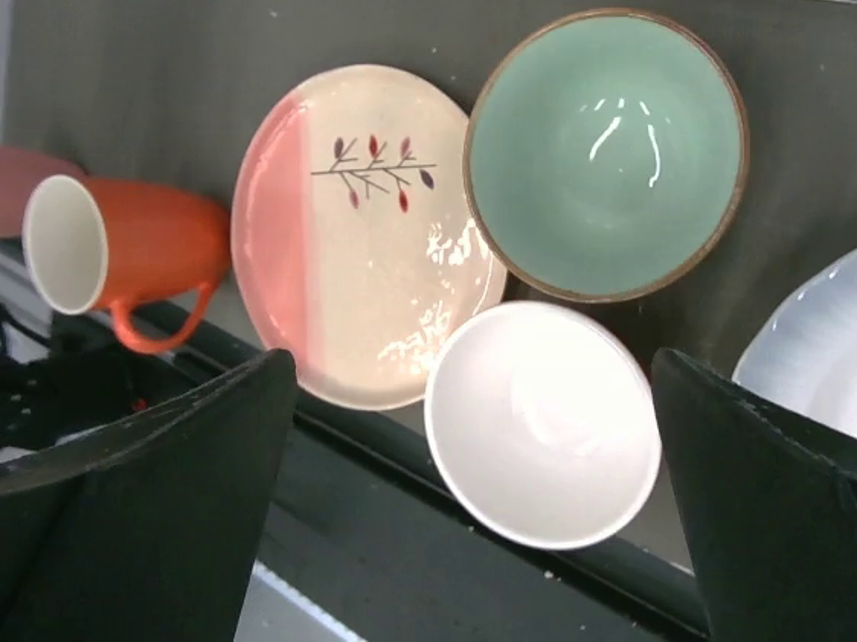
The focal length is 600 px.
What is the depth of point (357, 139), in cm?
36.8
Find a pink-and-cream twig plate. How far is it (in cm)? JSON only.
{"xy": [363, 261], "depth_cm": 37.3}
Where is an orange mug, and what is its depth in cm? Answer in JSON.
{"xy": [110, 244], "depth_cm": 33.5}
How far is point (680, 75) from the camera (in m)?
0.25
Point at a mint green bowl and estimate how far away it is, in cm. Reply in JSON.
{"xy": [607, 139], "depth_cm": 28.4}
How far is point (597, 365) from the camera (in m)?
0.29
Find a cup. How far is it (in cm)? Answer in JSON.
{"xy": [540, 421], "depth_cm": 32.3}
